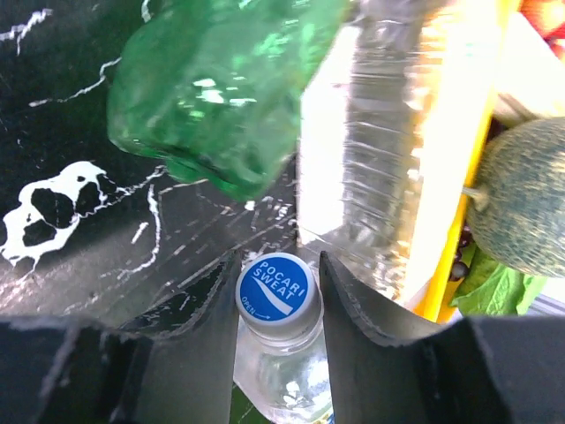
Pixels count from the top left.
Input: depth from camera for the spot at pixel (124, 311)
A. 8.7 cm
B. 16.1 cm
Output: B
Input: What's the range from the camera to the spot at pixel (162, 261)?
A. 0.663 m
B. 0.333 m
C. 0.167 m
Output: C
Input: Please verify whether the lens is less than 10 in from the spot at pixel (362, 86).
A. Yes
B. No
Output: A
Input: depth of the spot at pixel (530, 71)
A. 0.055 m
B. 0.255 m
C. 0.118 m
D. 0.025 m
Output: B
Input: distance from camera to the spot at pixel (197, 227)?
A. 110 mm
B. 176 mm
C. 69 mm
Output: B
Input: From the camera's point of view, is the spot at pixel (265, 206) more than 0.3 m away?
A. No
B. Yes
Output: A
